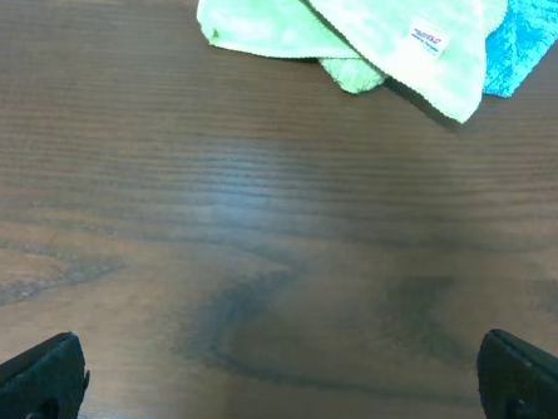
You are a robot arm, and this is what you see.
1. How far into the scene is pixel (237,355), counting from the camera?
17.1 centimeters.
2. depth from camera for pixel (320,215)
20.8 centimeters.
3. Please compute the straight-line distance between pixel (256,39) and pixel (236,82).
3.3 centimeters.
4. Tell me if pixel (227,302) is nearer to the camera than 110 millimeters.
No.
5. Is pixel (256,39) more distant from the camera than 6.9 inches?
Yes.
